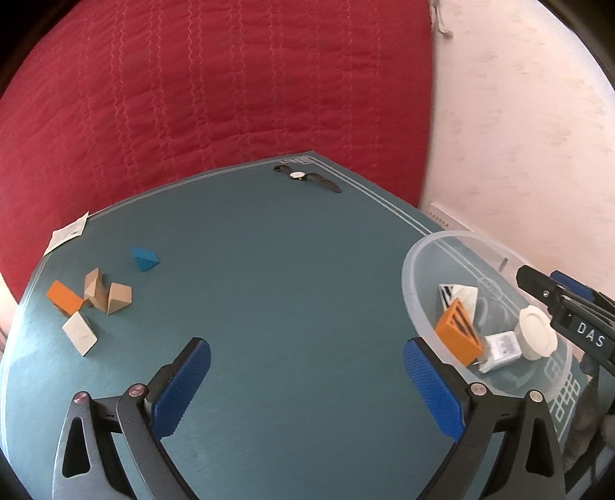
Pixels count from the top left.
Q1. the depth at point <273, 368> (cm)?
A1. 17.0

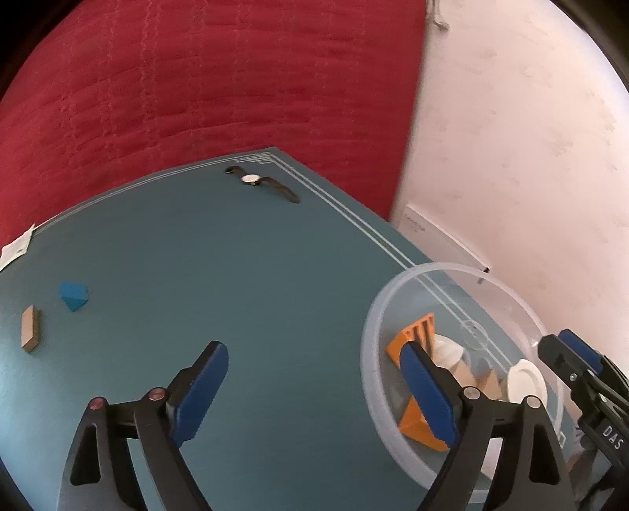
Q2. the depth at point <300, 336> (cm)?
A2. 19.1

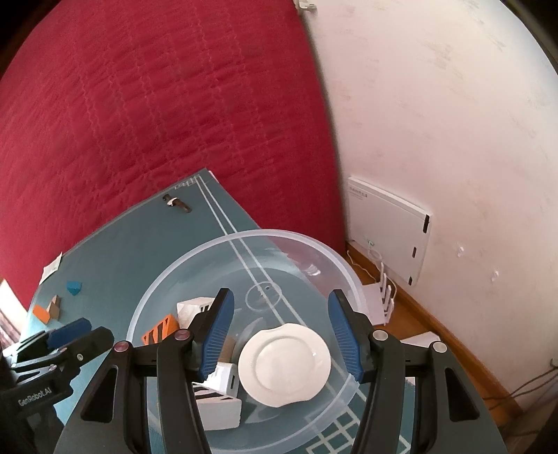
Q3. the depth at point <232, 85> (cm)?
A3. 54.9

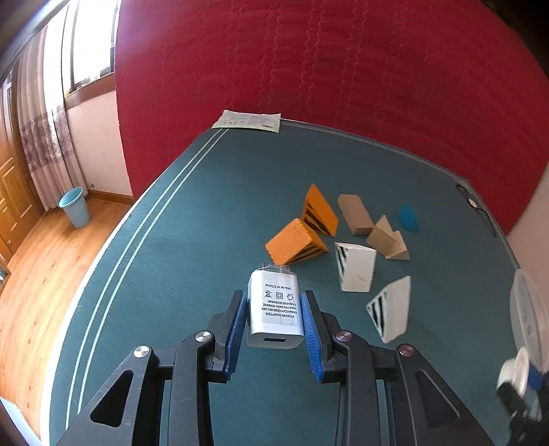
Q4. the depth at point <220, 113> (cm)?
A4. 49.1

